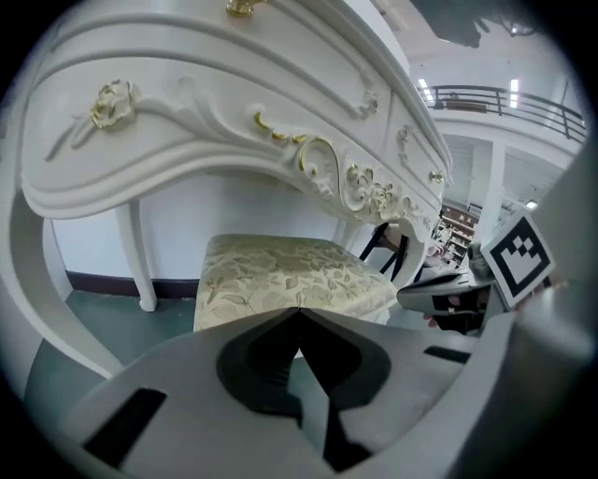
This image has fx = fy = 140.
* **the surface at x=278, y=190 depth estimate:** 53 cm
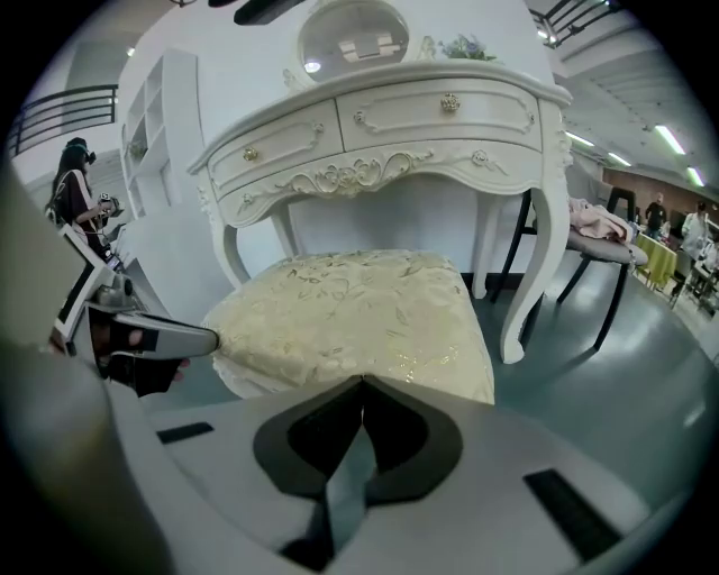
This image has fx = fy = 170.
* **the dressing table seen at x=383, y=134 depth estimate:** 24 cm
